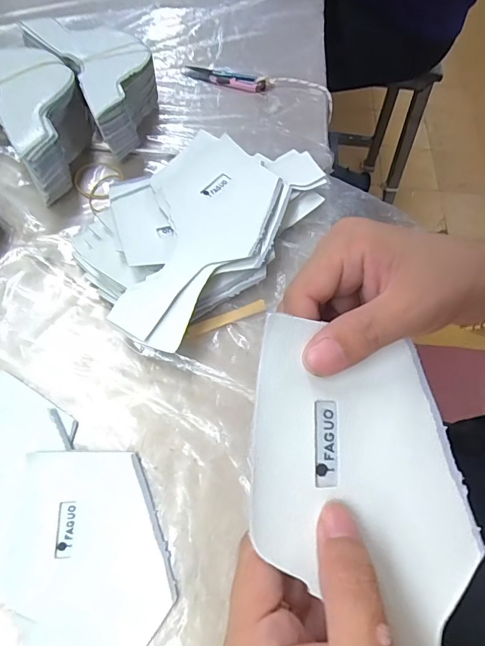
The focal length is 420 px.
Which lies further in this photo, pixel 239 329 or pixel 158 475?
pixel 239 329

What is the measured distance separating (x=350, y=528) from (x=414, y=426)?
5.8 cm

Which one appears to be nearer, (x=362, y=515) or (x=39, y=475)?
(x=362, y=515)

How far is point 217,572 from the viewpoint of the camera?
0.285m

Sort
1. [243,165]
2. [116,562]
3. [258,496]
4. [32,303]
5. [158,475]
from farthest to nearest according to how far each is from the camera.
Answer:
[243,165] → [32,303] → [158,475] → [116,562] → [258,496]

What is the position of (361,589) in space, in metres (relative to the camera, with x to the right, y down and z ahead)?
(0.040, 0.090, 0.143)

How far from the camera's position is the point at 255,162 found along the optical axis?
415 mm

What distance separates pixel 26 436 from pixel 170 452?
0.348 ft

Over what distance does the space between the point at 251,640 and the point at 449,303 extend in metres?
0.151

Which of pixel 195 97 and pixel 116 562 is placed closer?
pixel 116 562

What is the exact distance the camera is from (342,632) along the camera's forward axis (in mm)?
139

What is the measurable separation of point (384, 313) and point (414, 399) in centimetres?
4.8

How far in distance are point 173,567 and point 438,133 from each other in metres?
1.714

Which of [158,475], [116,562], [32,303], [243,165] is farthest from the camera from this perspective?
[243,165]

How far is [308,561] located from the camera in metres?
0.165

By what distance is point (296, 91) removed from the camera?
509mm

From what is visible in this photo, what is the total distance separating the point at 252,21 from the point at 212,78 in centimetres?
13.2

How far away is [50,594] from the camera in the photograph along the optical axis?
26.8 centimetres

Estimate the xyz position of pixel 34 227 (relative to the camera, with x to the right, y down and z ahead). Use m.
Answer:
(-0.196, -0.090, 0.400)

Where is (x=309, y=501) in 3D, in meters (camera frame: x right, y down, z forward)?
(0.027, 0.072, 0.172)

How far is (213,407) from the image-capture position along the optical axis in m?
0.336

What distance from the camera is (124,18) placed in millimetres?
559

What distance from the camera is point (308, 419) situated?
7.05 inches
